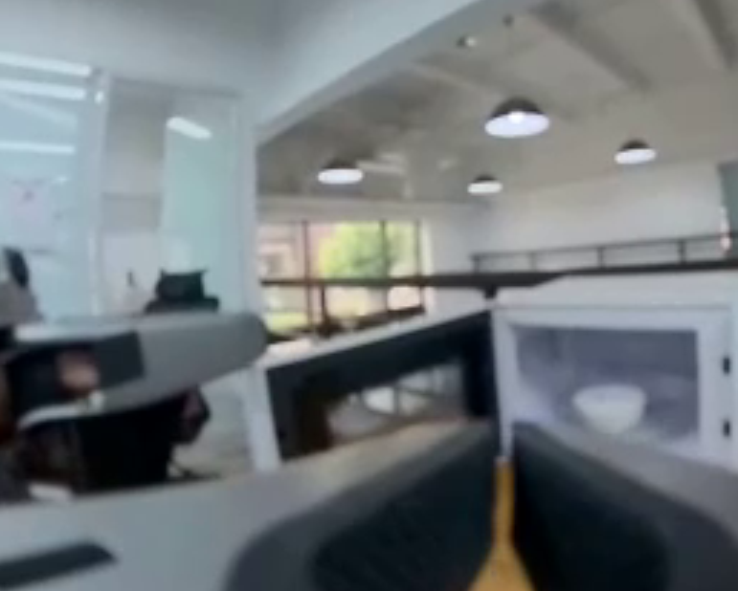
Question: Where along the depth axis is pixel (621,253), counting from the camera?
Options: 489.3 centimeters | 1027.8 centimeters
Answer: 489.3 centimeters

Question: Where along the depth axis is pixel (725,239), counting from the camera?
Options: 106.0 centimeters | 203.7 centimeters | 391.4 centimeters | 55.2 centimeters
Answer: 391.4 centimeters

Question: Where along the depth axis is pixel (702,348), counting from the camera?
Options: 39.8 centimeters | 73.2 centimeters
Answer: 39.8 centimeters

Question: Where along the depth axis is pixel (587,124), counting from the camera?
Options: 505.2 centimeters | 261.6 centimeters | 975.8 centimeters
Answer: 505.2 centimeters

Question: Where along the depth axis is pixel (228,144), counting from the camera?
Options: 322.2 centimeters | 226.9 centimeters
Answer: 322.2 centimeters

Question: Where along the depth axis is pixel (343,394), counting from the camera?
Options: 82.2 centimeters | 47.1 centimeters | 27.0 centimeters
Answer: 47.1 centimeters

